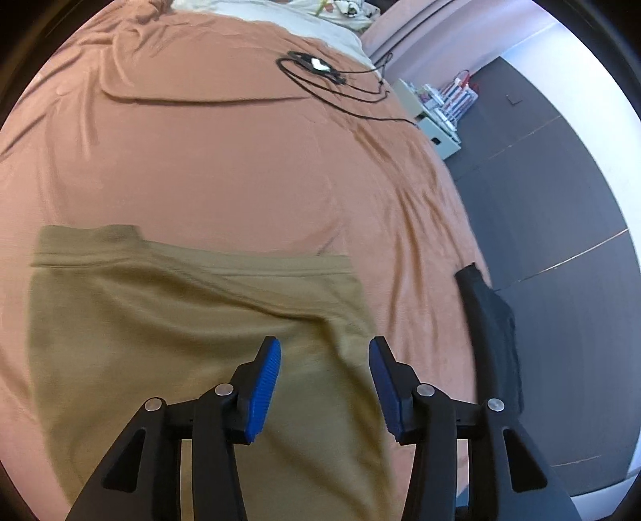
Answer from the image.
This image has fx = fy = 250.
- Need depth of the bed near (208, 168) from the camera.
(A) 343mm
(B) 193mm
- (B) 193mm
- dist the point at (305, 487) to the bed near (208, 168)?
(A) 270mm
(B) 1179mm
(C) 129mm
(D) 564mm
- (A) 270mm
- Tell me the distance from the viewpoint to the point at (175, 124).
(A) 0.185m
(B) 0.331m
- (A) 0.185m
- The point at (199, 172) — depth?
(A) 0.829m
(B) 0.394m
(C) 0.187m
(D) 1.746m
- (C) 0.187m
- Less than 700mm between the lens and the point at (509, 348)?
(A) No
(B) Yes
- (B) Yes
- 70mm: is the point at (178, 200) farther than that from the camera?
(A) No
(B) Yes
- (B) Yes
